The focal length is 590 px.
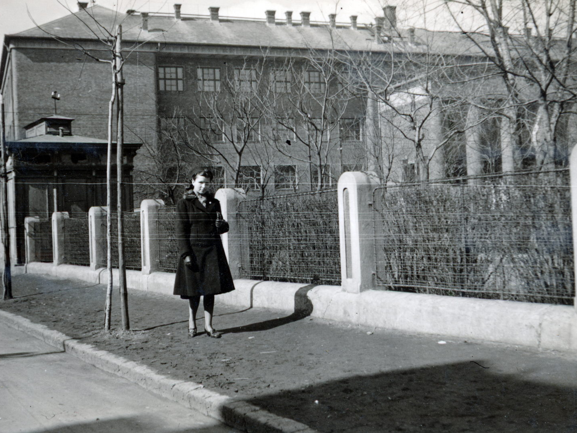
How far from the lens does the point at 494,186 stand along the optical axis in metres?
6.50

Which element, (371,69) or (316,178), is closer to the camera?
(371,69)

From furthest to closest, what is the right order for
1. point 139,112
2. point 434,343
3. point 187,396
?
point 139,112, point 434,343, point 187,396

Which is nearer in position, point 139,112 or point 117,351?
point 117,351

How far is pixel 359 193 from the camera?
7.78 m

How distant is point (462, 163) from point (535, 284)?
518 inches

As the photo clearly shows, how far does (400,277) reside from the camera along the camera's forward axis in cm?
777

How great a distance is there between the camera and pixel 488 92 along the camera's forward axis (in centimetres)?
1194

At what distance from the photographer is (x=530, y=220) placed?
618 cm

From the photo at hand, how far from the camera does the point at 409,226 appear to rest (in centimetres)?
760

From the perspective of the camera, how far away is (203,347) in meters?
6.82

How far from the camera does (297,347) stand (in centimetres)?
655

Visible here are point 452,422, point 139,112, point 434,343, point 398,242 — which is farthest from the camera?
point 139,112

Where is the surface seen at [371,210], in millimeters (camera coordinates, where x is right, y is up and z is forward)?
(1102, 85, 7855)

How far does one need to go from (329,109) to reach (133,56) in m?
22.4

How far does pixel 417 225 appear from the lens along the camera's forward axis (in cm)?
750

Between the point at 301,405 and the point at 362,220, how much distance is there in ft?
12.2

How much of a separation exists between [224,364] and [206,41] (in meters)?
38.1

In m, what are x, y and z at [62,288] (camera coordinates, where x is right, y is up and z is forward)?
(-5.70, -1.80, 14.97)

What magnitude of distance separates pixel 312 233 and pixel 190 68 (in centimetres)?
3489

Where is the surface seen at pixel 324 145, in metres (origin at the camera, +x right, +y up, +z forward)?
(1.75, 3.43, 28.73)

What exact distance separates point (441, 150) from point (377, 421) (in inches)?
584

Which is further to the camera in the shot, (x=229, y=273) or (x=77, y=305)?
(x=77, y=305)
